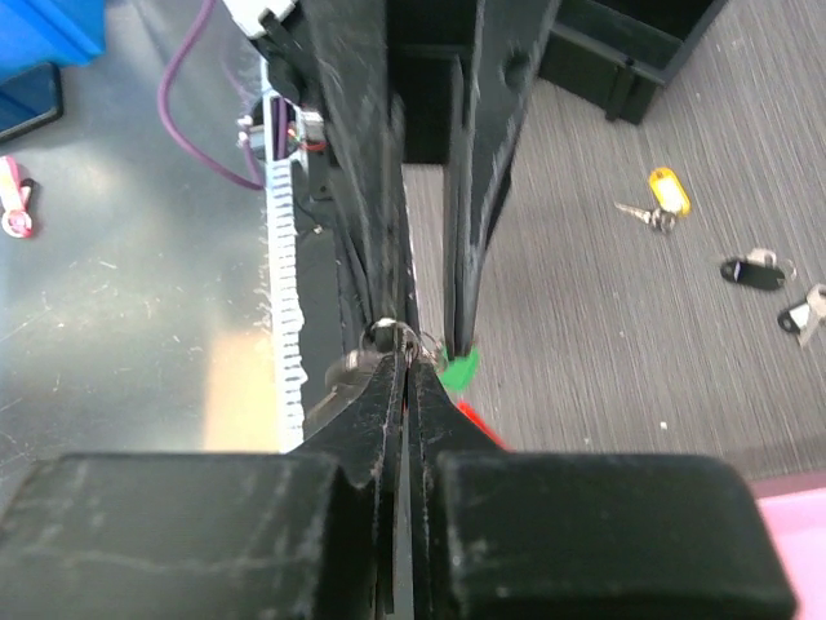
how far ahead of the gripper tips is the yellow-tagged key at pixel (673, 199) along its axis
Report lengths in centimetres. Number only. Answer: 27.9
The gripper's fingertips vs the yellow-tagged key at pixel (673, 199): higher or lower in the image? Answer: lower
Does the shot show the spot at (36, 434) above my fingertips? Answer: no
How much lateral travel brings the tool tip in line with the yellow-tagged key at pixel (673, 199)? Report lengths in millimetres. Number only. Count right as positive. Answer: 230
